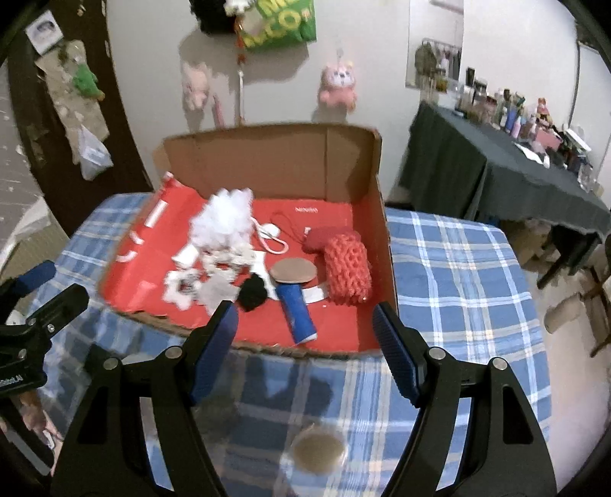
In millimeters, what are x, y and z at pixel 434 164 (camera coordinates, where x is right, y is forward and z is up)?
(557, 853, 336)

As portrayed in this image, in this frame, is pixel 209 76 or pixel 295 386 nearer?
pixel 295 386

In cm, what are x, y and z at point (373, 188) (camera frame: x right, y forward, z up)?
(10.0, 32.2, 7.9)

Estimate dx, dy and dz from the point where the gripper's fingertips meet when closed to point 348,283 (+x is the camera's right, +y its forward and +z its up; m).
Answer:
(0.045, 0.111, -0.004)

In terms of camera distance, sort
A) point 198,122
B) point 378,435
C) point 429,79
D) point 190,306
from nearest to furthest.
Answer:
point 378,435 → point 190,306 → point 429,79 → point 198,122

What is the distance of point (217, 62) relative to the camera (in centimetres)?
90.5

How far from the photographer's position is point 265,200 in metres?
0.408

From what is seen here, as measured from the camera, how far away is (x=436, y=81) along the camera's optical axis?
80.3 centimetres

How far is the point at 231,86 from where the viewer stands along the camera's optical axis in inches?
39.97

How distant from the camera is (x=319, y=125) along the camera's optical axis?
300 mm

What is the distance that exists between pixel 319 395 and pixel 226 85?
1.354m

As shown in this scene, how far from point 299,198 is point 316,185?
0.037 metres

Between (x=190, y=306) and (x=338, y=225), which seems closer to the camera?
(x=190, y=306)

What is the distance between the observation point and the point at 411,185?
1.168m

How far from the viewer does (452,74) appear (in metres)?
0.778

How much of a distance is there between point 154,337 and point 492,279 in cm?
47.2

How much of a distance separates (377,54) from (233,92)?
2.534 ft

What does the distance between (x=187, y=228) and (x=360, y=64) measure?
1.078 metres

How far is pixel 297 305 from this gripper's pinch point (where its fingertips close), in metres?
0.127

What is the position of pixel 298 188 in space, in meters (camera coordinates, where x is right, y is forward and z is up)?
(-0.008, 0.386, 0.092)

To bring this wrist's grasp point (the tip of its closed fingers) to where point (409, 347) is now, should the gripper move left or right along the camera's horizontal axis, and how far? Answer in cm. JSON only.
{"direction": "right", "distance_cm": 3.7}

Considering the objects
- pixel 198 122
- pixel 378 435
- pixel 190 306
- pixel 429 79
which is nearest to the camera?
pixel 378 435

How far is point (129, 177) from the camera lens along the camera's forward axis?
129.7 cm

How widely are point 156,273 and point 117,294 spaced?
7.2cm

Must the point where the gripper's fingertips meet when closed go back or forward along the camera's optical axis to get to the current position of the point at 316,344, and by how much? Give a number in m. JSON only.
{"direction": "forward", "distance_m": 0.106}

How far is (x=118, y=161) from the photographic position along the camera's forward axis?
1157mm
